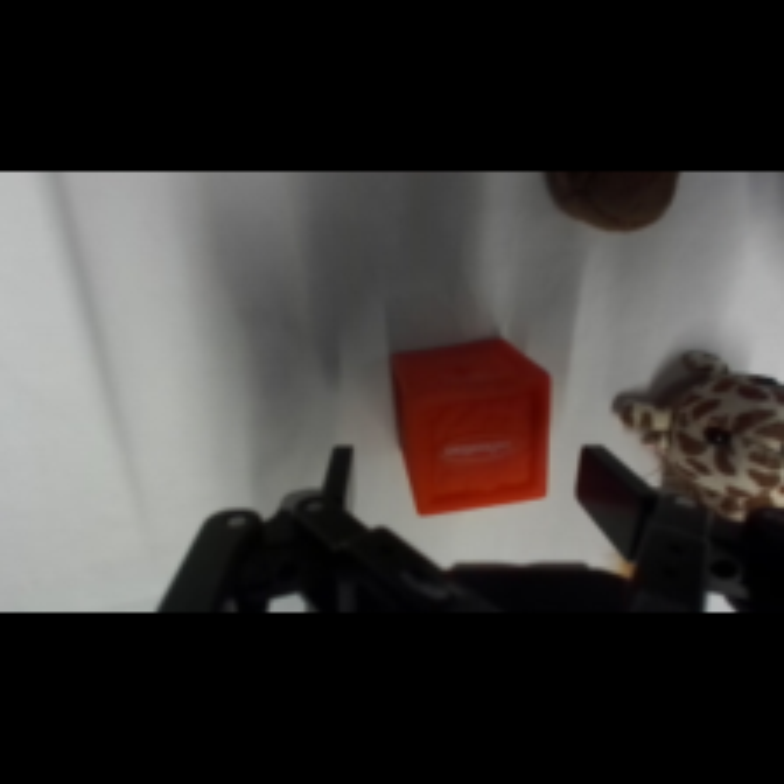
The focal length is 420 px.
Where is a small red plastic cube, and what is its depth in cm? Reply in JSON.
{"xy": [470, 425], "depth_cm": 15.8}
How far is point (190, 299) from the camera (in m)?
0.183
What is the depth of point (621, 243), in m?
0.188
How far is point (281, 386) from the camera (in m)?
0.201
